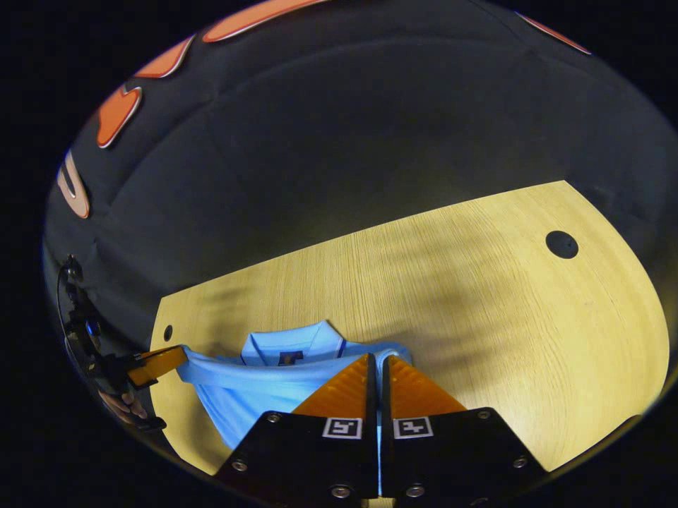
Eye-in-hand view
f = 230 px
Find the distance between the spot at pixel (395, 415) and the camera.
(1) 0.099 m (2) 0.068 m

2

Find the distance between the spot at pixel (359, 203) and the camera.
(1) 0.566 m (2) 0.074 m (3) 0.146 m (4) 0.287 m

4

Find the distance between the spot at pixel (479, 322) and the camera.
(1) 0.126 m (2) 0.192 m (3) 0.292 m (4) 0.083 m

2

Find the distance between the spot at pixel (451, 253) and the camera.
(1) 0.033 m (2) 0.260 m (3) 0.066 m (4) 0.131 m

2

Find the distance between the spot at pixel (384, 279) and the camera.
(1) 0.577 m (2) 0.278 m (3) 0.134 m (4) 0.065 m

2

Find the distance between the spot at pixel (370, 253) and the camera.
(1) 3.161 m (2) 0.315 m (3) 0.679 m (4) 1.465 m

2

